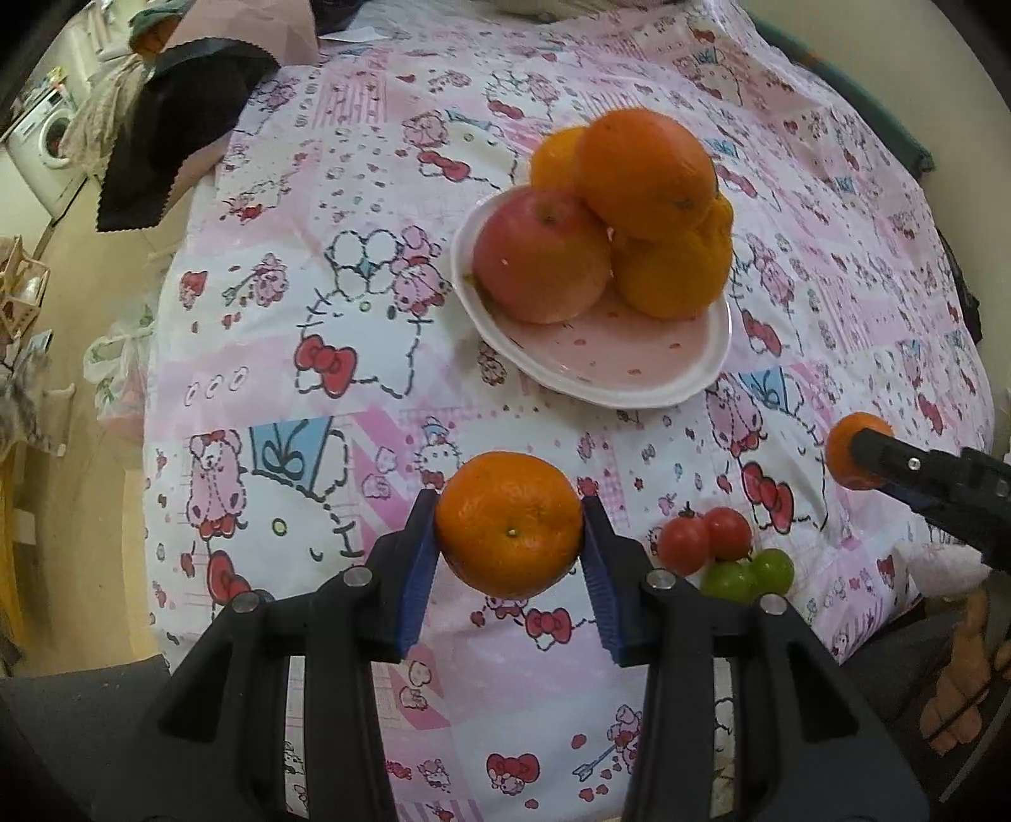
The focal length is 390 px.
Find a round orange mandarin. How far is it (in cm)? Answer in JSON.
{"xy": [509, 525], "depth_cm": 9.7}
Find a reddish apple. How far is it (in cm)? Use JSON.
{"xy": [540, 260], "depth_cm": 19.1}
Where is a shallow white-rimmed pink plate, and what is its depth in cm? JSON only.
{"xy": [639, 386], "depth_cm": 22.5}
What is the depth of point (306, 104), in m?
0.296
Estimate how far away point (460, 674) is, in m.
0.155
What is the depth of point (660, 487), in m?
0.213
